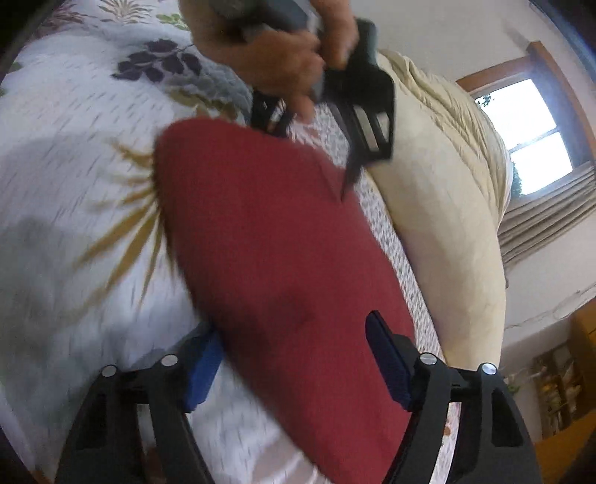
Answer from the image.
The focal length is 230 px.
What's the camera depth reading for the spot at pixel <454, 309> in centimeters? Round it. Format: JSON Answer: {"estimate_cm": 47}
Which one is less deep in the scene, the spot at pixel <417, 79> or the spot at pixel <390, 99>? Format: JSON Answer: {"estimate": "spot at pixel <390, 99>"}
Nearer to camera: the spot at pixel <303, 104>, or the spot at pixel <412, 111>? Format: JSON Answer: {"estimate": "spot at pixel <303, 104>"}
